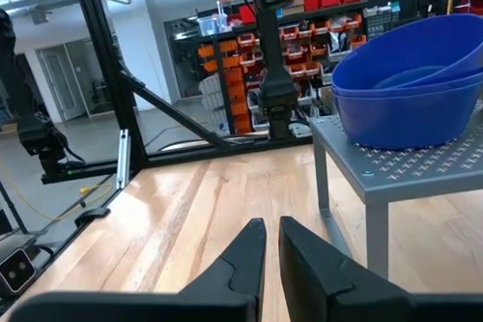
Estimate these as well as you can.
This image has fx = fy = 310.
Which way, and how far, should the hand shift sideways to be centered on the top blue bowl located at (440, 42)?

Estimate: 163 millimetres to the right.

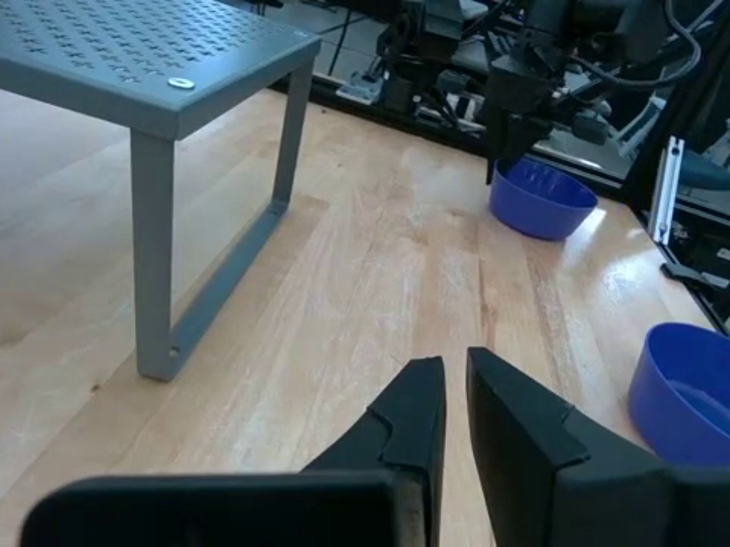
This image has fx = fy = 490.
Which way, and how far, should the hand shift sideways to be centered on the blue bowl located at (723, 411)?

Estimate: 222 millimetres to the right.

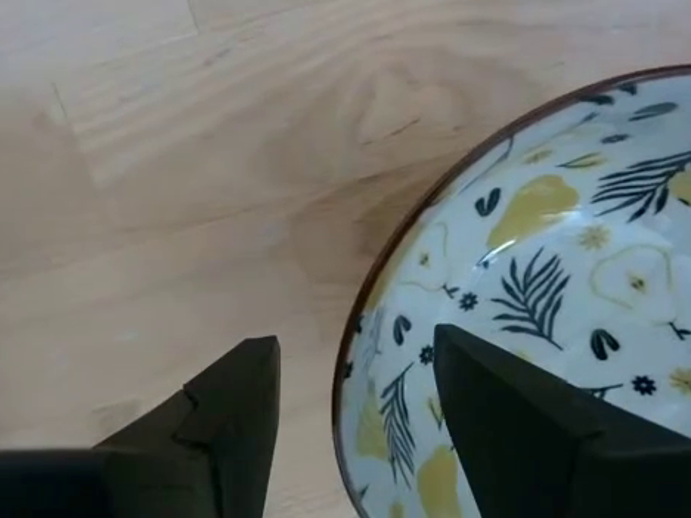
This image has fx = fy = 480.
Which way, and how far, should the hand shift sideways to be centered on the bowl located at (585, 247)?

Estimate: 66 millimetres to the right.

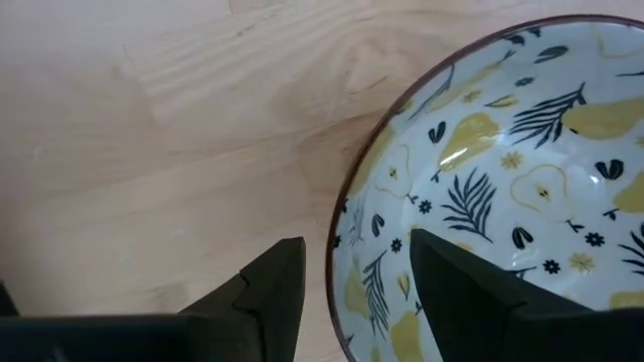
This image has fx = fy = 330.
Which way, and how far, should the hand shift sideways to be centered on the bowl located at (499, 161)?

Estimate: 58 millimetres to the right.

